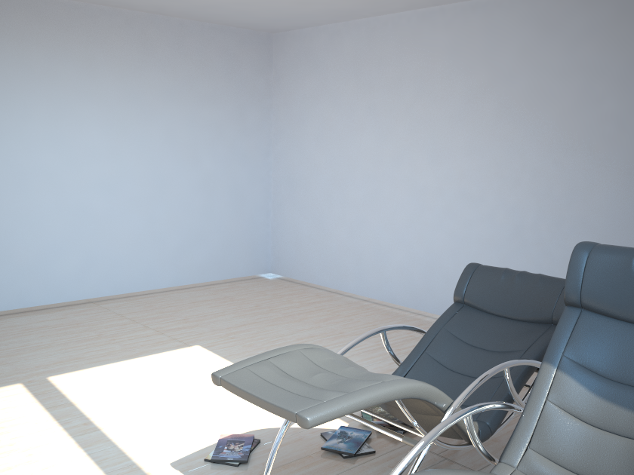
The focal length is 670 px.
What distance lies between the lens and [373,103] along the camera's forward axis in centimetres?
686

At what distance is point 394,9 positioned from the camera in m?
6.37

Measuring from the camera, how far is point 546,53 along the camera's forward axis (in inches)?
213

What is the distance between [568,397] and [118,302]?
203 inches

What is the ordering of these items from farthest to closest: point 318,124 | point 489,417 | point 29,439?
point 318,124, point 29,439, point 489,417

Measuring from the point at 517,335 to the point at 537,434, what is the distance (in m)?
1.00

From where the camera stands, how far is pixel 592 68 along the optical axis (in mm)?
5148

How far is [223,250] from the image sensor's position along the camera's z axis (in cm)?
784

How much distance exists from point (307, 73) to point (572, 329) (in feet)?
17.7

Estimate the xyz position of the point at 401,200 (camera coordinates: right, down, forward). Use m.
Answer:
(0.85, -0.37, 6.67)

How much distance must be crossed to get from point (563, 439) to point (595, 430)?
0.12 m

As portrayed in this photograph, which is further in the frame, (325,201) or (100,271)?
(325,201)

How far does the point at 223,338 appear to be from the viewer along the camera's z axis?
5.65 metres

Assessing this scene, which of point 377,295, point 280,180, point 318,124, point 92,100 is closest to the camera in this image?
point 92,100

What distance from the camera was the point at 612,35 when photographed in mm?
5013

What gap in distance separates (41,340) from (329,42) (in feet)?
13.8

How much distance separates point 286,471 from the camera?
339 centimetres

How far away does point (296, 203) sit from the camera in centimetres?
788

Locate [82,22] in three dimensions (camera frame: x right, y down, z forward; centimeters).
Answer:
(-224, -206, 642)

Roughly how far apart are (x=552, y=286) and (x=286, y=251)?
4766mm

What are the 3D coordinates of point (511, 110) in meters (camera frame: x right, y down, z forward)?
(1.66, -1.08, 5.69)

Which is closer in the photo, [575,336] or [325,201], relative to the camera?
[575,336]
